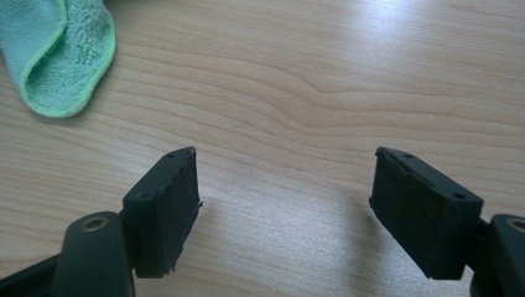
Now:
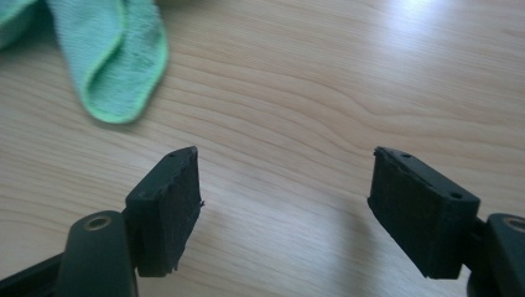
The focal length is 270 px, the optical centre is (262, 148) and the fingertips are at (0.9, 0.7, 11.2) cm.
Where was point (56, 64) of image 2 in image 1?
out of view
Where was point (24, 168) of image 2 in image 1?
out of view
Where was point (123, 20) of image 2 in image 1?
[64, 12]
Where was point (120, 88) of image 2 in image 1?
[64, 81]
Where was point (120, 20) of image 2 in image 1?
[62, 12]
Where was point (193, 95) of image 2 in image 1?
[143, 85]
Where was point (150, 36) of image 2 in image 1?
[95, 27]
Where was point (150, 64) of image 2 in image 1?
[96, 56]
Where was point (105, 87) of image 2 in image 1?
[48, 81]
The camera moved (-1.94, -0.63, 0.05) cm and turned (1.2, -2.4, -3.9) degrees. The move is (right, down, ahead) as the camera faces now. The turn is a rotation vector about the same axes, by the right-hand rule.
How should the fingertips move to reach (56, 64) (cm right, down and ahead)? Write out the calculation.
Same point in image 1: out of view, so can't triangulate
Estimated depth ≈ 17.3 cm
Right of the camera = (x - centre x) * depth / focal length = (56 - 262) * 17.3 / 270 = -13.2 cm
Down from the camera = (y - centre y) * depth / focal length = (64 - 148) * 17.3 / 270 = -5.4 cm
From the fingertips = (right, down, depth) - fingertips = (-13.2, -5.4, 17.3) - (0.9, 0.7, 11.2) = (-14.1, -6.1, 6.1) cm
Would the fingertips close on that exact spot? no
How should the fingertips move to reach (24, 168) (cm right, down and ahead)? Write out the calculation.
Same point in image 1: out of view, so can't triangulate
Estimated depth ≈ 12.9 cm
Right of the camera = (x - centre x) * depth / focal length = (24 - 262) * 12.9 / 270 = -11.4 cm
Down from the camera = (y - centre y) * depth / focal length = (168 - 148) * 12.9 / 270 = 1.0 cm
From the fingertips = (right, down, depth) - fingertips = (-11.4, 1.0, 12.9) - (0.9, 0.7, 11.2) = (-12.3, 0.3, 1.7) cm
Would the fingertips close on that exact spot? no
